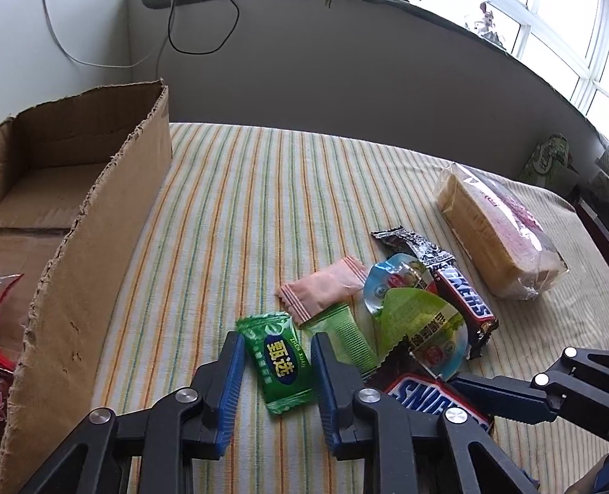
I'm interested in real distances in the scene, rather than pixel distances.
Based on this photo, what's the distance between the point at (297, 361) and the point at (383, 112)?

25.3 inches

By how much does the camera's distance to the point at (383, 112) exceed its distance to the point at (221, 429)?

21.5 inches

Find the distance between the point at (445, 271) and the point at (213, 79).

23.5 inches

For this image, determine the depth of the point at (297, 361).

4.6 inches

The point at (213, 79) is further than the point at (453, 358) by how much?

16.3 inches

